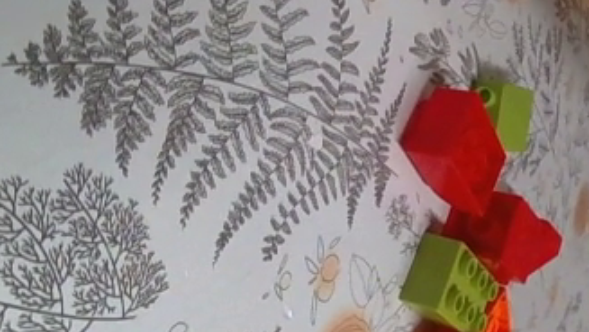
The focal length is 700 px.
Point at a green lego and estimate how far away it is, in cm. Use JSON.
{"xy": [451, 287], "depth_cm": 29.5}
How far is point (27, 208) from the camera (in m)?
0.153
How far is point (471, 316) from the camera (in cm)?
31.0
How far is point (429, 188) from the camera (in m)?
0.305
